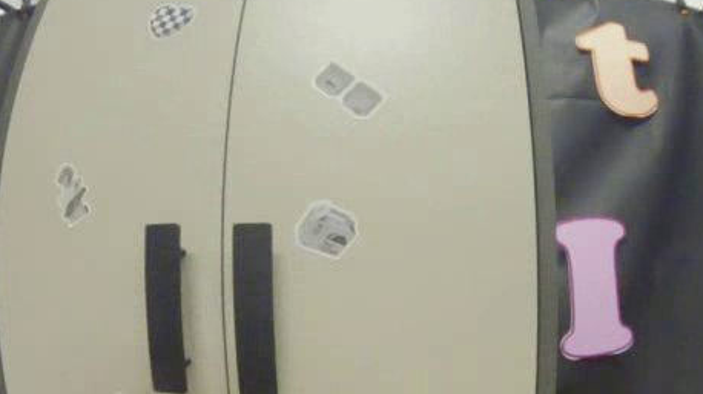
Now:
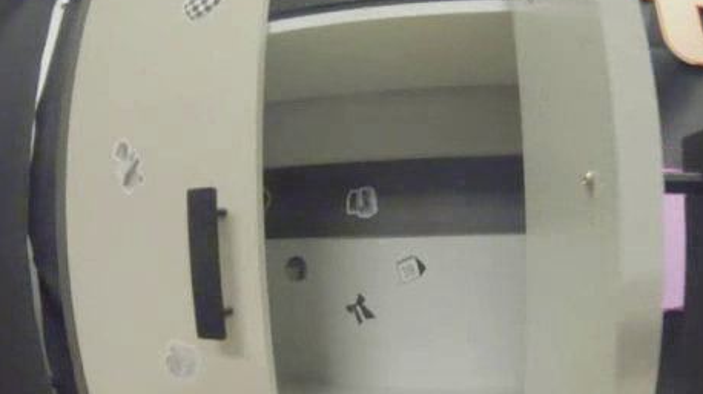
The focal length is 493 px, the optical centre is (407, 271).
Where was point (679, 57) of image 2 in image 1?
[611, 109]
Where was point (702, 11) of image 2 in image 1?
[635, 63]
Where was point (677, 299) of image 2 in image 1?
[611, 342]
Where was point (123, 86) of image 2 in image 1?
[74, 103]
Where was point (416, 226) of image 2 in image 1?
hidden
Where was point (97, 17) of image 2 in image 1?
[50, 26]
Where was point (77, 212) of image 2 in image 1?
[11, 242]
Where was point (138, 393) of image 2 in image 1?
out of view
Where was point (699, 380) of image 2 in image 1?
out of view
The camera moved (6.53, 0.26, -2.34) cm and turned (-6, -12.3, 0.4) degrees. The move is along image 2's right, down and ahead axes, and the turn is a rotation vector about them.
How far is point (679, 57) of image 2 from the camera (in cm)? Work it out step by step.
In image 1: (611, 109)
Lens distortion: too large to triangulate
Estimated depth ≈ 79.6 cm
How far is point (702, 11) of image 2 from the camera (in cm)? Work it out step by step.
In image 1: (635, 63)
Lens distortion: too large to triangulate
Estimated depth ≈ 77.3 cm
